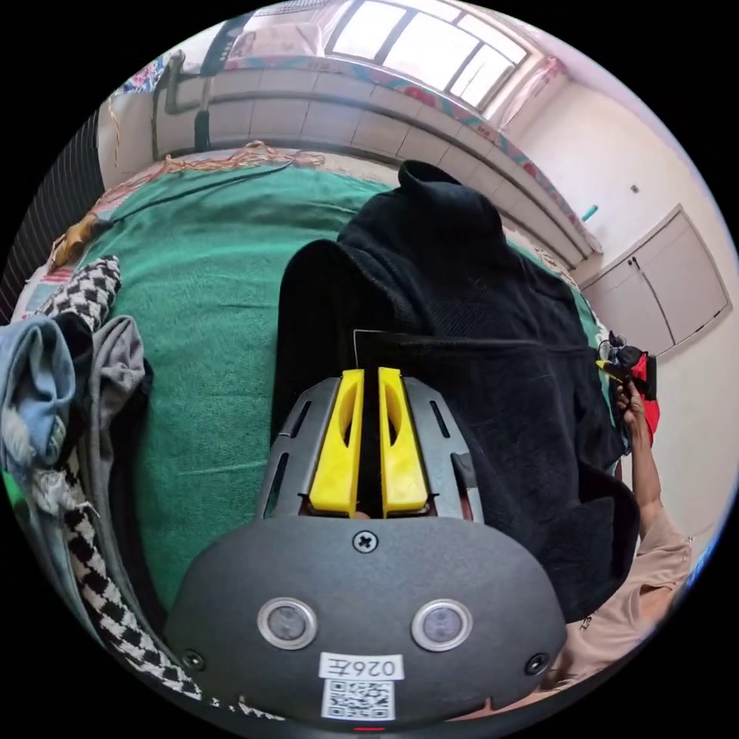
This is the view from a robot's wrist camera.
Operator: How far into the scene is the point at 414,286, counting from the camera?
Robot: 21.6 cm
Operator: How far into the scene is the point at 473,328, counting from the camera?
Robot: 24.4 cm
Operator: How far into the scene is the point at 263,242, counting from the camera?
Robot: 21.9 cm
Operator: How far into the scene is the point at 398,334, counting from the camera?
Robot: 19.2 cm
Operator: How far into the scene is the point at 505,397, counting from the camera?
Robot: 22.1 cm
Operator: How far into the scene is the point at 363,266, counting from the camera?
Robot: 17.8 cm
